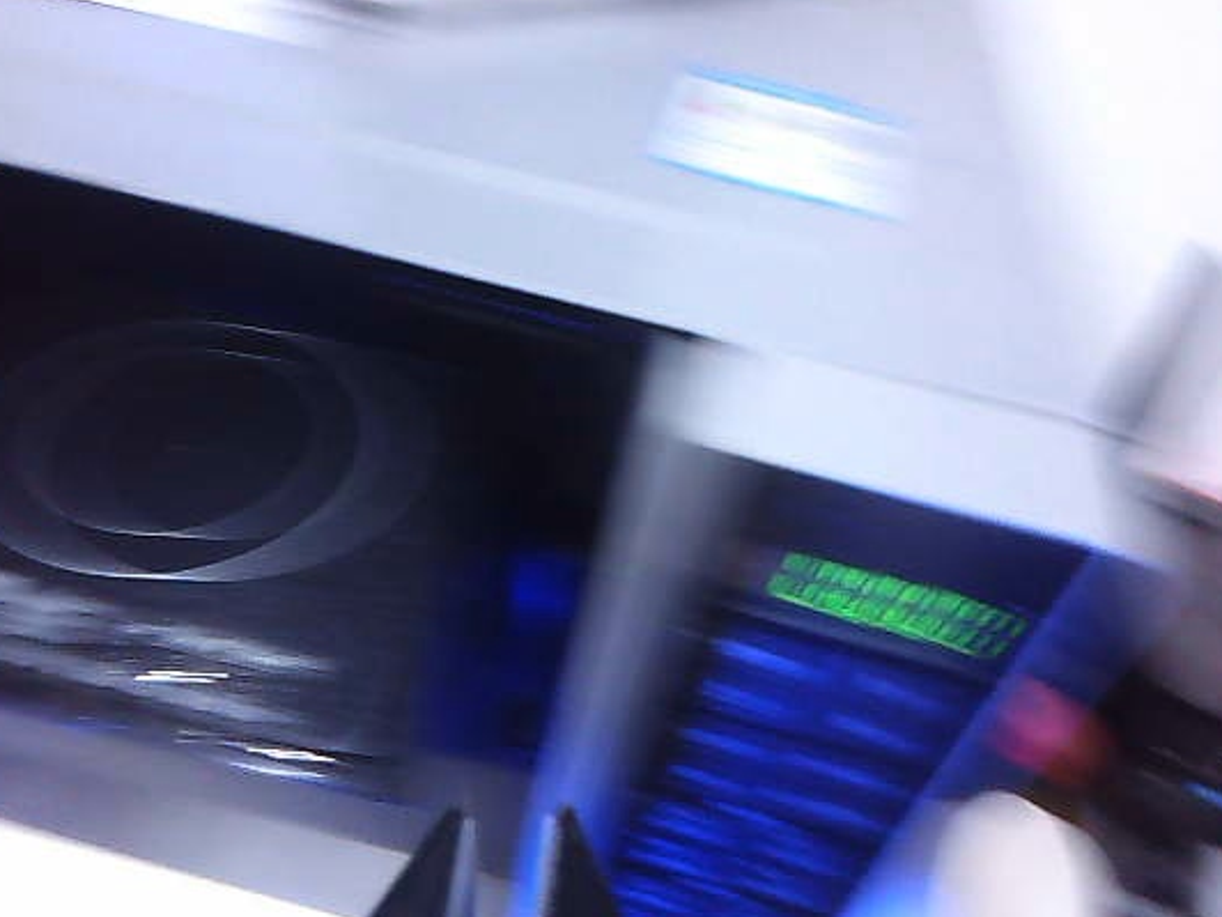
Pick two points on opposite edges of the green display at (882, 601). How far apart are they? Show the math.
Actual span ≈ 4.5 cm
Endpoints: (778, 572), (1017, 639)
Span in pixels = √((1017 − 778)² + (639 − 572)²) = 248 px
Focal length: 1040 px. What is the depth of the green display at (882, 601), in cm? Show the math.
Distance from the camera = focal length × actual span / span in pixels = 1040 × 4.5 / 248 = 18.9 cm
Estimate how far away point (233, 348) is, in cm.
49.5
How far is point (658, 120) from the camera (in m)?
0.264
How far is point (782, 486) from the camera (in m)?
0.181
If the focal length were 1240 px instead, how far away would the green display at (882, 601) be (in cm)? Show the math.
Distance from the camera = focal length × actual span / span in pixels = 1240 × 4.5 / 248 = 22.5 cm
